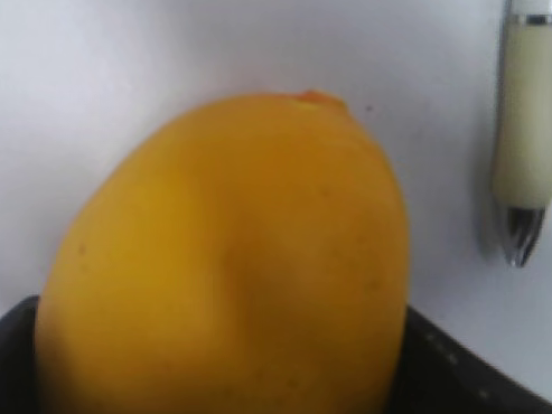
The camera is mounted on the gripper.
How far do I shift left or right to line up with the pen at 527,132?
A. 6 cm left B. 6 cm right
B
Operator here: in the gripper camera, should I jog up or down to aim at the mango at 223,288?
A. down B. up
B
What's the distance to the pen at 527,132 from the camera position?
A. 6 cm B. 11 cm C. 40 cm D. 21 cm
B
